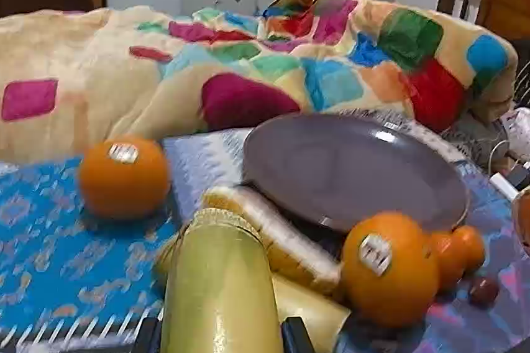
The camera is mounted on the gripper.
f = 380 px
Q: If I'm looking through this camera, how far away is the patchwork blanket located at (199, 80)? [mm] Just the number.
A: 504
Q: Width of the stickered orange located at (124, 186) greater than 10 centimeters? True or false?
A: false
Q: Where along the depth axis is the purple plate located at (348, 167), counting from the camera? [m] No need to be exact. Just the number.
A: 0.32
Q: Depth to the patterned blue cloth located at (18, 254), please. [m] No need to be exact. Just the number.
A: 0.24
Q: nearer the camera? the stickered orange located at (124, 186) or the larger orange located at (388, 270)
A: larger orange
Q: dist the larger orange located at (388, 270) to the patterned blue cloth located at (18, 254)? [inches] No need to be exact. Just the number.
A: 9
